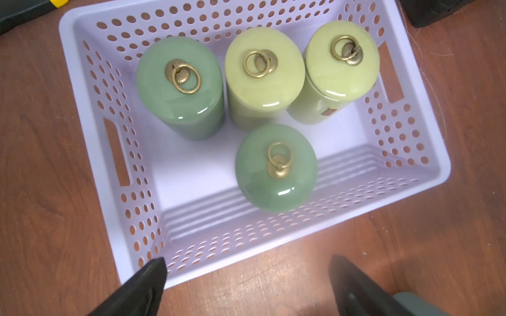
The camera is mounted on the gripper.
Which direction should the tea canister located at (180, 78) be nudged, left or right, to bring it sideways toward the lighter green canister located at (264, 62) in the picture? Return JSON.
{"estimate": "right"}

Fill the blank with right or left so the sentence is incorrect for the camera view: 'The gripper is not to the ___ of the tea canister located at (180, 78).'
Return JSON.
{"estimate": "right"}

